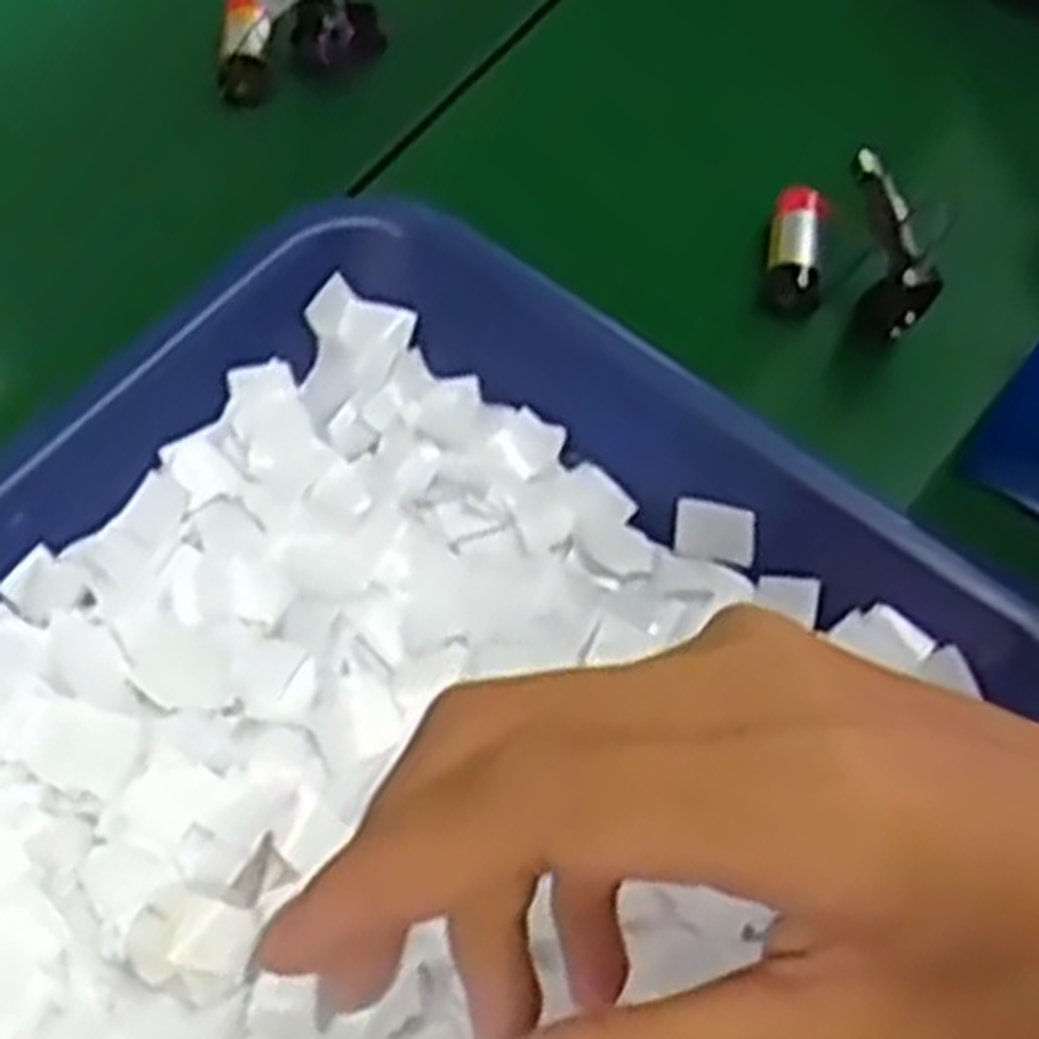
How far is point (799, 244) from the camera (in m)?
0.41
